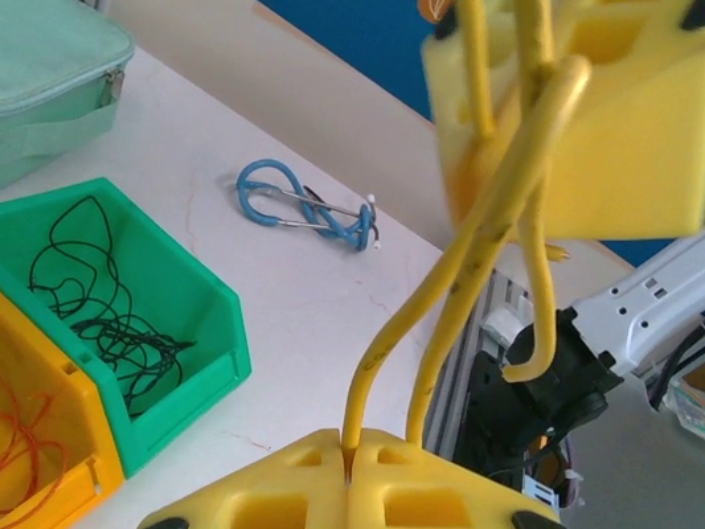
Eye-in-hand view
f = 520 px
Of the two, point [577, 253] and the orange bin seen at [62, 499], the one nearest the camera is the orange bin seen at [62, 499].
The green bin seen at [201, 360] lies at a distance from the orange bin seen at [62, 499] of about 14.3 cm.
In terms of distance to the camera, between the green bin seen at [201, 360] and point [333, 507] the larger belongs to the green bin seen at [201, 360].
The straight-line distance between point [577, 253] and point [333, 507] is 75.0 cm.
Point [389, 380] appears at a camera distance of 50.4 cm.
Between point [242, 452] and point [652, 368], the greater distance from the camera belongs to point [652, 368].
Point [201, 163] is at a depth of 60.2 cm.
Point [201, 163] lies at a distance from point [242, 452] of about 35.5 cm.
